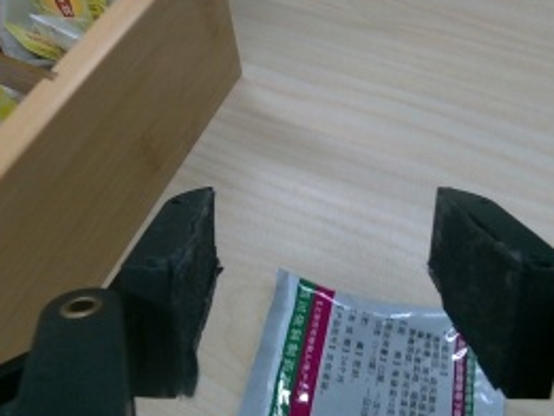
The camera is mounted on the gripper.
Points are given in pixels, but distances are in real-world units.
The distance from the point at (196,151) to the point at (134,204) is 4.1 centimeters.
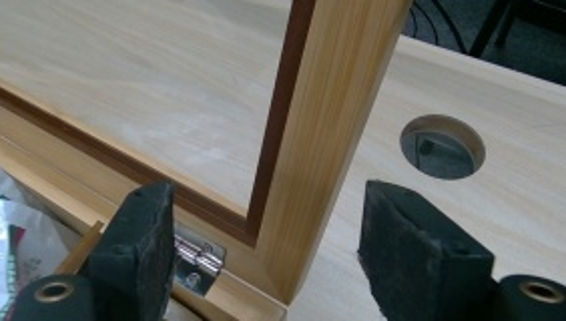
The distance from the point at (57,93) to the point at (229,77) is 12.7 centimeters.
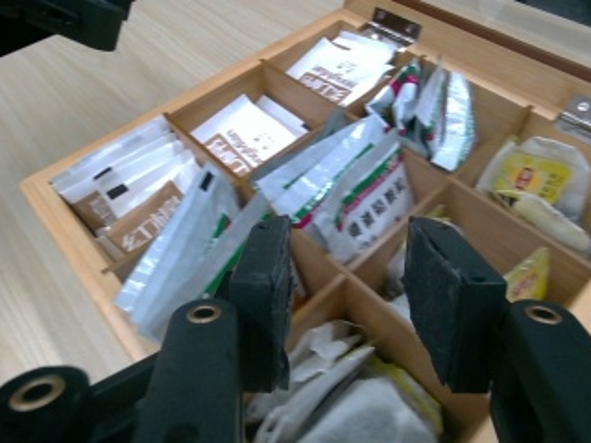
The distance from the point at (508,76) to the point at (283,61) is 13.4 centimeters.
